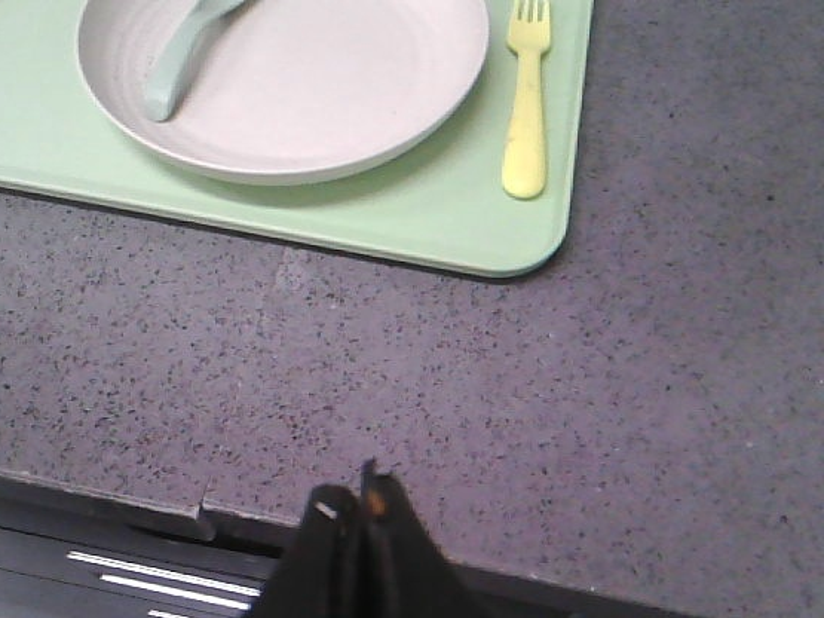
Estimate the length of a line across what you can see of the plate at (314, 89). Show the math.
Actual size ≈ 19.4 cm
Edges: (91, 92), (466, 92)
Size in the image = 466 - 91 = 375 px
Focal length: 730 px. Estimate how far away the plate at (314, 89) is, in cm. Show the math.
Distance = focal length × actual size / size in the image = 730 × 19.4 / 375 = 37.8 cm
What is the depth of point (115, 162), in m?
0.39
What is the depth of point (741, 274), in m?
0.35
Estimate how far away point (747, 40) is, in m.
0.43
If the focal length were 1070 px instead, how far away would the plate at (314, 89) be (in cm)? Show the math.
Distance = focal length × actual size / size in the image = 1070 × 19.4 / 375 = 55.4 cm
